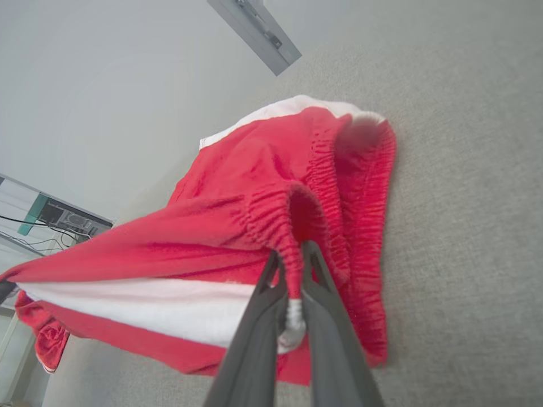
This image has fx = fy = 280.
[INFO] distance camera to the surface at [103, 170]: 96.8 cm.
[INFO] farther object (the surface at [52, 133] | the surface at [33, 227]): The surface at [33, 227].
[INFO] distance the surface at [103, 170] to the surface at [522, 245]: 109.7 cm.
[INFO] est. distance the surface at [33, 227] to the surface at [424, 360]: 175.7 cm.
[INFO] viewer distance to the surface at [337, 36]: 29.7 cm.
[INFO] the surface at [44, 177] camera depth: 102.2 cm.
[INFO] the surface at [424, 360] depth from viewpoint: 10.0 cm.
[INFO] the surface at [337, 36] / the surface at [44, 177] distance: 112.9 cm.
